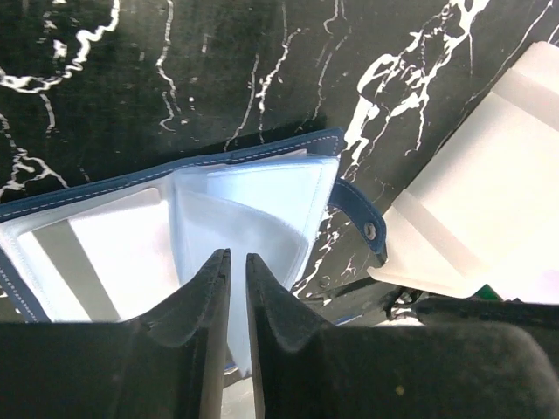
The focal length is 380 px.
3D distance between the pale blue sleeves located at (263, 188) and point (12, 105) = 0.101 m
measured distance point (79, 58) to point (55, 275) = 0.097 m
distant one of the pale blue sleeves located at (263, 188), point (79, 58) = the pale blue sleeves located at (263, 188)
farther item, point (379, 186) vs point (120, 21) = point (379, 186)
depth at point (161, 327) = 0.072 m
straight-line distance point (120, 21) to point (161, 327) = 0.087 m
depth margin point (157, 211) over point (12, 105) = 0.053 m
